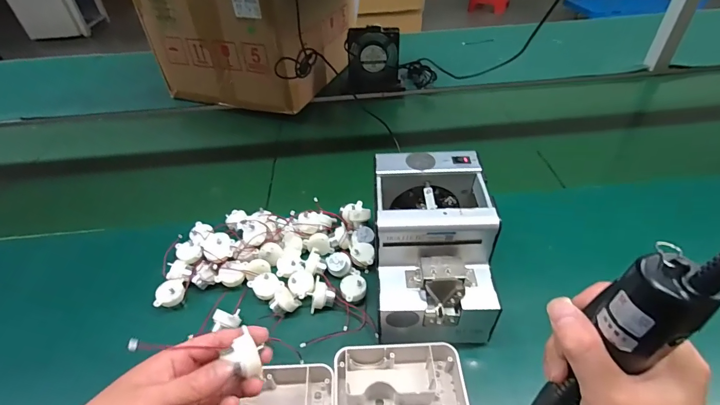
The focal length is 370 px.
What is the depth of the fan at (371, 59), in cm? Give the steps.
Edge pixels: (374, 25), (374, 92)
Physical size ≈ 16.0 cm
Size in pixels = 92 - 25 = 67 px
Distance from the camera = focal length * physical size / size in pixels = 370 * 16.0 / 67 = 88.4 cm
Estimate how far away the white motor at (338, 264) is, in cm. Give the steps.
Edge pixels: (326, 263), (351, 263)
Physical size ≈ 3.4 cm
Size in pixels = 351 - 326 = 25 px
Distance from the camera = focal length * physical size / size in pixels = 370 * 3.4 / 25 = 50.3 cm
